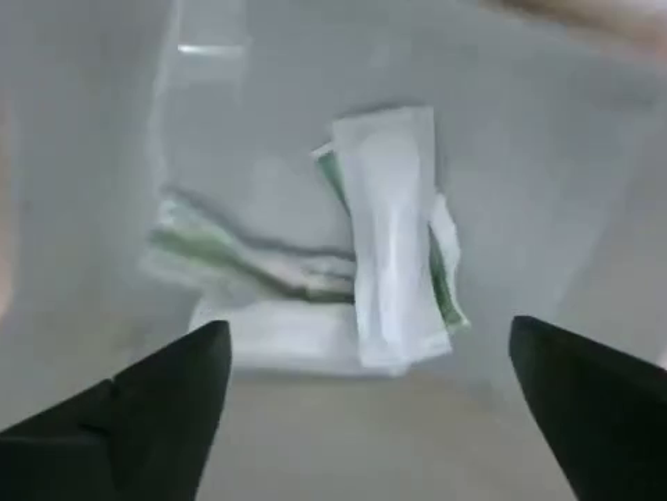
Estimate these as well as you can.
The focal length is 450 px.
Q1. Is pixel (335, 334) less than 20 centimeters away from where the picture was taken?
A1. Yep.

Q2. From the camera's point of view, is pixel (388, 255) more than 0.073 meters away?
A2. Yep.

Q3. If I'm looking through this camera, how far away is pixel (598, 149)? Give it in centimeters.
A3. About 15.1 centimeters.

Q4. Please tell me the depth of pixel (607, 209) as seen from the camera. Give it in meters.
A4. About 0.161 meters.

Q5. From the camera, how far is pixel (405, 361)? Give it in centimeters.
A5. About 17.1 centimeters.

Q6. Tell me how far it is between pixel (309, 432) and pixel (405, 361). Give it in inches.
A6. About 2.5 inches.

